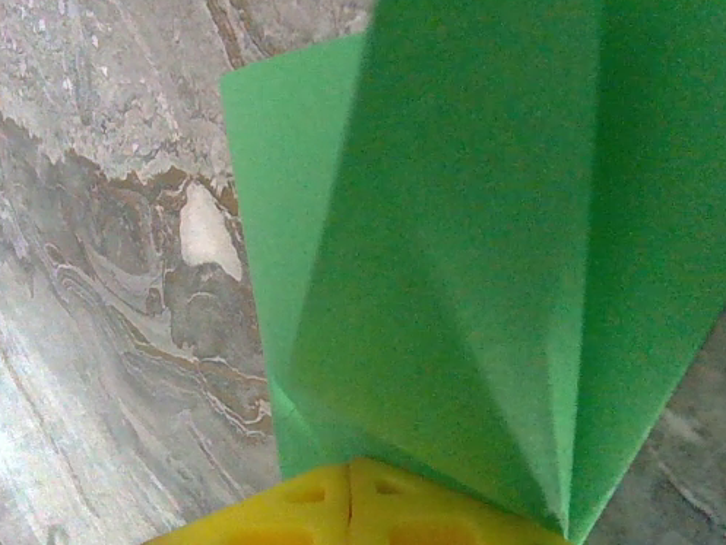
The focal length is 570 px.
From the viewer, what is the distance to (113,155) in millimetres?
132

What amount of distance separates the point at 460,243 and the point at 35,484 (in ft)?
1.012

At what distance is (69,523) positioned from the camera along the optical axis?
0.256 meters

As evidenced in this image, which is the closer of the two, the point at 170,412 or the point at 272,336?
the point at 272,336

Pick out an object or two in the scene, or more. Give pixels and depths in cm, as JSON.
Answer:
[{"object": "folded green paper", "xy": [504, 243], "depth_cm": 6.3}]

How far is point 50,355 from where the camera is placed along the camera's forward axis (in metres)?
0.211

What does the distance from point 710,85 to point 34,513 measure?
37.3 cm

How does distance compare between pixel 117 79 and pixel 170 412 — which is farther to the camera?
pixel 170 412

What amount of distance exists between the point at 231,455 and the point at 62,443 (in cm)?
14.3

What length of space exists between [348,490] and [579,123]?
0.182 feet

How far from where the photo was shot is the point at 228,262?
10.8 centimetres

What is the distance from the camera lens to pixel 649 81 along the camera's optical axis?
50 millimetres

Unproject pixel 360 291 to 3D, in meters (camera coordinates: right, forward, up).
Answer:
(0.000, 0.081, -0.003)

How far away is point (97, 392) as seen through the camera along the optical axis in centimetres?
18.2

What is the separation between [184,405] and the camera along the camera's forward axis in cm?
13.6

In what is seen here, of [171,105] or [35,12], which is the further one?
[35,12]

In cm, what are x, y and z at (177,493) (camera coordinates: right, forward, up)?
(-5.1, 15.4, -6.0)

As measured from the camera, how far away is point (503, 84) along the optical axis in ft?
0.193
